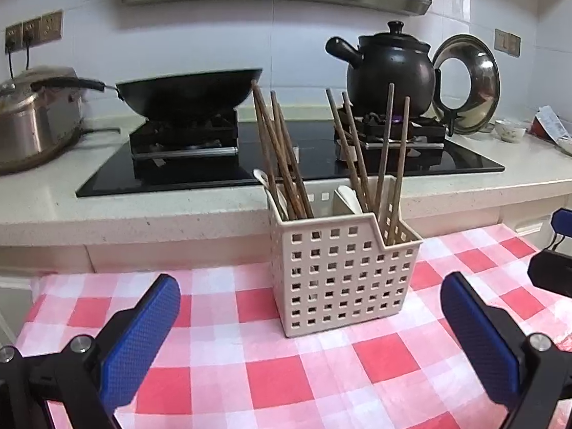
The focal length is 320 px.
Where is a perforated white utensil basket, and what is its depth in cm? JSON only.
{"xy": [342, 276], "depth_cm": 29.5}
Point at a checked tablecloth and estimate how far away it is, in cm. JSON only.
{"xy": [286, 404], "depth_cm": 23.7}
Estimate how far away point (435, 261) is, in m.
0.450
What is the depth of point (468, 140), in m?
0.831
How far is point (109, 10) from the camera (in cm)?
68.5
